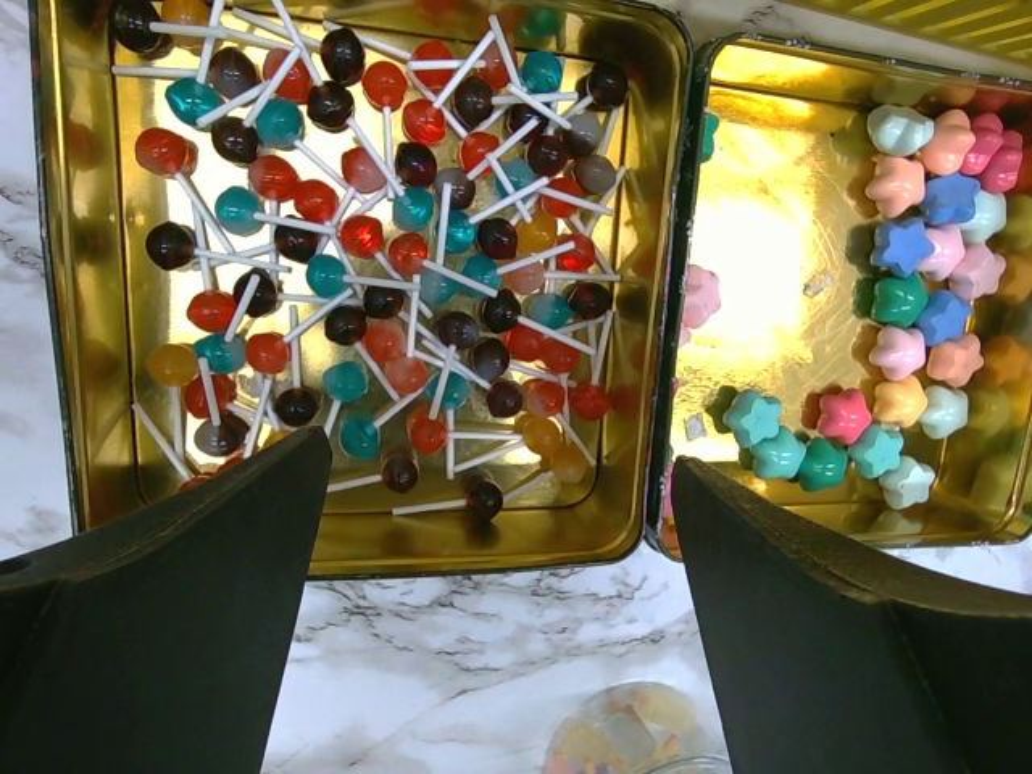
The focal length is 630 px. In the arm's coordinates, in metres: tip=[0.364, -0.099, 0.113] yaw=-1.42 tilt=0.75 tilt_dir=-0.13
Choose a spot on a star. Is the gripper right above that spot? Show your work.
Star: at (905, 484)
Where the gripper would land: (445, 411)
Error right in the image ~ 0.201 m
Error up in the image ~ -0.043 m
Image right, in the arm's axes = (cos(yaw), sin(yaw)) = (cos(-1.42), sin(-1.42)) = (0.150, -0.989)
Image up, in the arm's axes = (-sin(yaw), cos(yaw)) = (0.989, 0.150)
Move = error right * image right + error up * image up = 0.201 * (0.150, -0.989) + (-0.043) * (0.989, 0.150) = (-0.012, -0.205) m
Target = tip + move = (0.364, -0.099) + (-0.012, -0.205) = (0.352, -0.304) m
Length of the move = sqrt((-0.012)**2 + (-0.205)**2) = 0.205 m
Lined up (within 0.02 m)? 0.205 >= 0.02, so no
